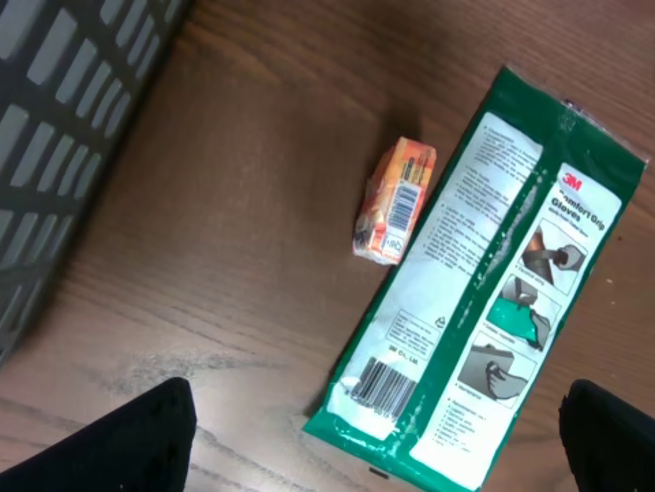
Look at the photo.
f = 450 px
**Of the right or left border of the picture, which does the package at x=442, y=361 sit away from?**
left

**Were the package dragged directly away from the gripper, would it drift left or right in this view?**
right

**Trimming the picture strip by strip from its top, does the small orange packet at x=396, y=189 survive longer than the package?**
no

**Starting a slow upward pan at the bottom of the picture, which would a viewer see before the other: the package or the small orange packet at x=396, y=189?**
the package

